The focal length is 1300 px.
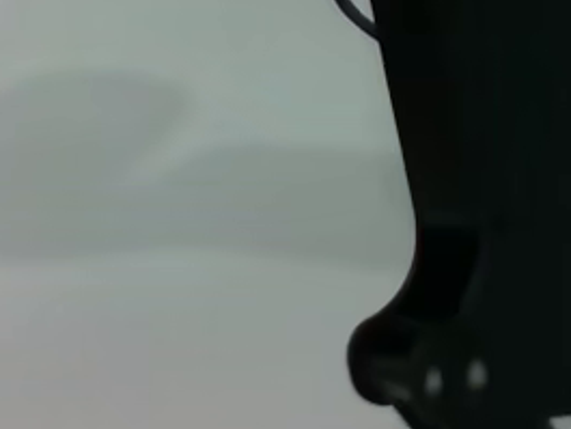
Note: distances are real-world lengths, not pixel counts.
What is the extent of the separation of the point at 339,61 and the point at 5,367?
0.205 m

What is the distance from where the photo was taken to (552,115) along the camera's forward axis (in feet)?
0.843

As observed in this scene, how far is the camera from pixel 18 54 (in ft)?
1.848

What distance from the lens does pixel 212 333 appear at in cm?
42.4

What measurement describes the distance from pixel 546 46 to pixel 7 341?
0.766ft

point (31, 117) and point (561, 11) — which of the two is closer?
point (561, 11)

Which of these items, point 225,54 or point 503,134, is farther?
point 225,54

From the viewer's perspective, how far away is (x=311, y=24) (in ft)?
1.877

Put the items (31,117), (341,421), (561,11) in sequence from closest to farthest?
(561,11) < (341,421) < (31,117)

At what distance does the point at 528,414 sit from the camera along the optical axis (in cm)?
26.2

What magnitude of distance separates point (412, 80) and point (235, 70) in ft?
0.945

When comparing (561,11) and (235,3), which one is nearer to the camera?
(561,11)

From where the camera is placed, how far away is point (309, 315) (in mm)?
428

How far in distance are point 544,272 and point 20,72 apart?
1.128 feet

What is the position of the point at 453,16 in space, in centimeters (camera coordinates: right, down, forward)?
(3.3, -3.9, 25.5)

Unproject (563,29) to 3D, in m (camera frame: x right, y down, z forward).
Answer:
(0.055, -0.037, 0.256)

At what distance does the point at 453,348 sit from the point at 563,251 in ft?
0.098

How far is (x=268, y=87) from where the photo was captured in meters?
0.535

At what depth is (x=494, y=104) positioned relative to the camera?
256 millimetres

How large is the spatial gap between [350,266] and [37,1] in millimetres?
237

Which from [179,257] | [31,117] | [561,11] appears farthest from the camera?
[31,117]

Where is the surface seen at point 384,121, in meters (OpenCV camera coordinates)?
(0.039, -0.037, 0.512)

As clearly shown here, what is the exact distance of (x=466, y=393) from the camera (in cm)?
25.7
